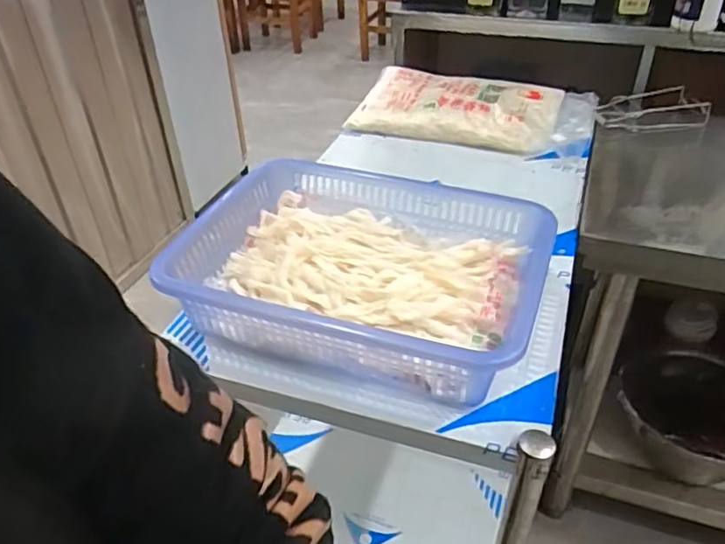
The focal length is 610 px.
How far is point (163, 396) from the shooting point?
0.26 metres

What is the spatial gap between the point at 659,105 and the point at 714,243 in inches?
15.37

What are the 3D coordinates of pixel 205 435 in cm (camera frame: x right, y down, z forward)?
(-7.0, 7.3, 27.4)

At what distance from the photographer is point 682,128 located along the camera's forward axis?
3.566 ft

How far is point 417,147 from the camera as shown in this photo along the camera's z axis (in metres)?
1.06

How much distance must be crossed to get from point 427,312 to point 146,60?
5.345 ft

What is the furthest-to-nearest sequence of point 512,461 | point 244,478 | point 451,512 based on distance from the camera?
point 451,512
point 512,461
point 244,478

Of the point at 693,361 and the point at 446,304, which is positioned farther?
the point at 693,361

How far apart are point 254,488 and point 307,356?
0.35 metres

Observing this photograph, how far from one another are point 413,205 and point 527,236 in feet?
0.50

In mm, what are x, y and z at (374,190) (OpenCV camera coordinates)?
(16, -106, 791)

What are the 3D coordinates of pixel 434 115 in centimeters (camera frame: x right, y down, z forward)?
(12.8, -28.0, 108.9)

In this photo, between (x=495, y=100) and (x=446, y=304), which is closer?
(x=446, y=304)

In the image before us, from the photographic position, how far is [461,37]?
1303 millimetres

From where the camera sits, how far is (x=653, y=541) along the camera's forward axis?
1.27 metres

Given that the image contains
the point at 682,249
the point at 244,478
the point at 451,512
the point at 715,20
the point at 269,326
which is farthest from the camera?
the point at 715,20

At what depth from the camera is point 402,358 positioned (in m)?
0.59

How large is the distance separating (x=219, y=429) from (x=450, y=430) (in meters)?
0.34

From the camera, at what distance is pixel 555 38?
3.950 ft

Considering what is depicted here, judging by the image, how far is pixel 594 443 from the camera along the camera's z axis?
4.036ft

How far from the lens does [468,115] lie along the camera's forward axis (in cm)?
108.0

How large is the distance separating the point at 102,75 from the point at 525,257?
1.50 metres

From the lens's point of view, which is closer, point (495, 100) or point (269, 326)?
point (269, 326)
